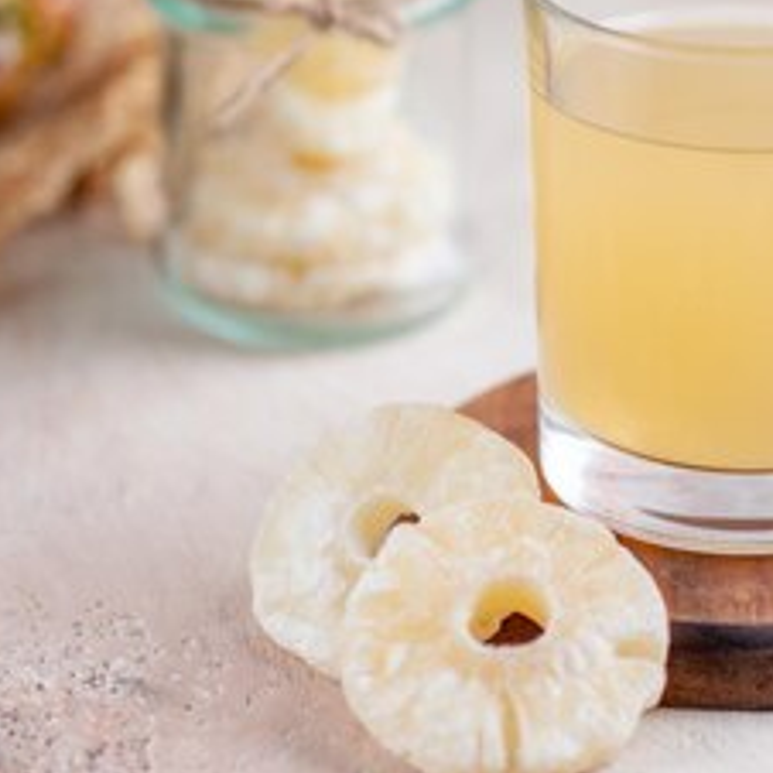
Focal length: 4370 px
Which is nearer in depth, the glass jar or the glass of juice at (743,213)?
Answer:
The glass of juice.
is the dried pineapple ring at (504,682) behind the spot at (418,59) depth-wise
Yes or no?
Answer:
No.
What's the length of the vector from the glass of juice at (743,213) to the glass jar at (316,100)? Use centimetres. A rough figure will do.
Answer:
14 cm.
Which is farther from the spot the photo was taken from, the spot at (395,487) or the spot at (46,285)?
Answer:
The spot at (46,285).
